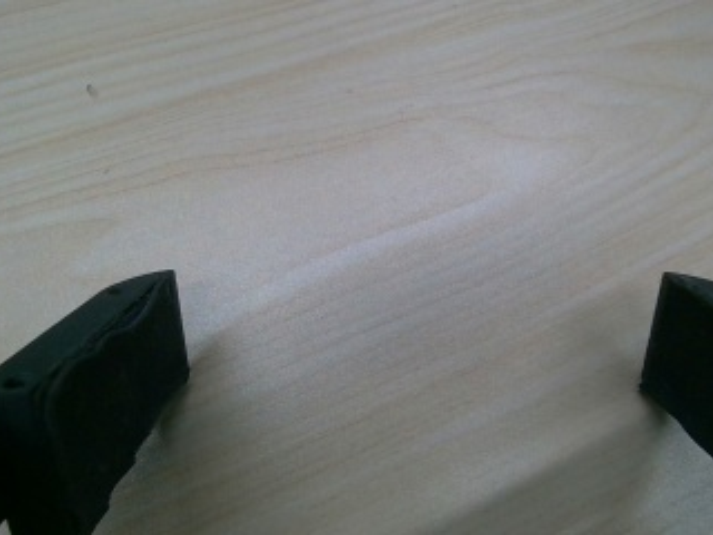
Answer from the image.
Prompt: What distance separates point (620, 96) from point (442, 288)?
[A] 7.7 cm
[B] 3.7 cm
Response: A

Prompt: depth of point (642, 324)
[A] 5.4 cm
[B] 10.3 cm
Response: B

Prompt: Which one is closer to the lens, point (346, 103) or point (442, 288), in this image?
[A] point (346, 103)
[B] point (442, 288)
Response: B

